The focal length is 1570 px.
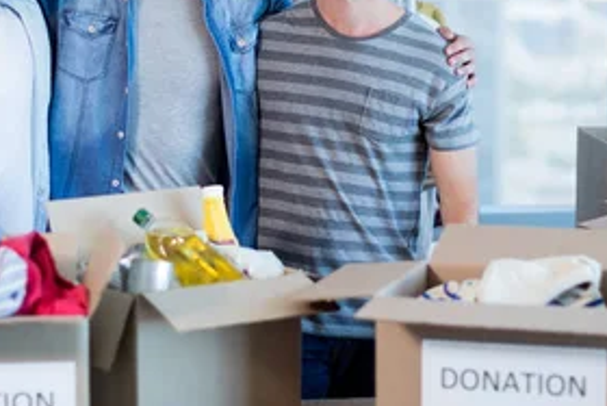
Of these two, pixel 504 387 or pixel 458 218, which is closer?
pixel 504 387

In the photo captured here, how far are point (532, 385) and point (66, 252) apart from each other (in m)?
0.59

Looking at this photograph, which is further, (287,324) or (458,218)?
(458,218)

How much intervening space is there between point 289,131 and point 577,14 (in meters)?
1.60

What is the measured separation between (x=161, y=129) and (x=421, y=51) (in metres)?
0.49

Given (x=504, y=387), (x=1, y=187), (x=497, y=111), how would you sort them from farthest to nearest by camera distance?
(x=497, y=111) > (x=1, y=187) > (x=504, y=387)

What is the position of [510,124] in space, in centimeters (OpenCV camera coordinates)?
(55, -21, 421)

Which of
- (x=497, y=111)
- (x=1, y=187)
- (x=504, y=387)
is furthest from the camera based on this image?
(x=497, y=111)

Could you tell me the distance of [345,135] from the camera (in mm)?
2729

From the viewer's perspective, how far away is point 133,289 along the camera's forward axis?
5.94 feet

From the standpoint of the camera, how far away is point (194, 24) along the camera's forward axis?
288cm

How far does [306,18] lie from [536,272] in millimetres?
1104

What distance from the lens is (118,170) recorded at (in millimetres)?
2816

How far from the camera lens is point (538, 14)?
4.14 metres

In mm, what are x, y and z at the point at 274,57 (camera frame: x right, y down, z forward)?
(-53, -263, 2839)

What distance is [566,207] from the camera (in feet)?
13.8

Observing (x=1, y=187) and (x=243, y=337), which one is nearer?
(x=243, y=337)

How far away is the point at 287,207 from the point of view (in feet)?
9.06

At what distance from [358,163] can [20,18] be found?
25.3 inches

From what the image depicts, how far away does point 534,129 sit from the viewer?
13.8 ft

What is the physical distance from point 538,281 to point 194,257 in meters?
0.44

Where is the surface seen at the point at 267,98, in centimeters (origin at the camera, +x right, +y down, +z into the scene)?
(-6, -19, 282)

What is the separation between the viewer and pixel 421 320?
177 centimetres
